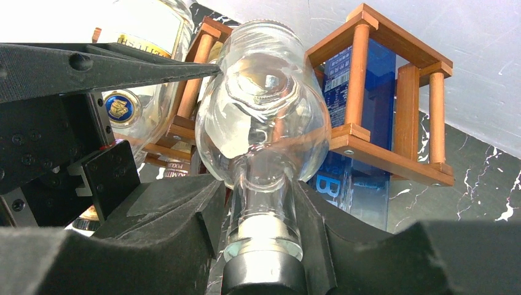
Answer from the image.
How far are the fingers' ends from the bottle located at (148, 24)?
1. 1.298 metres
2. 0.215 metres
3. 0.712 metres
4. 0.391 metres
2.
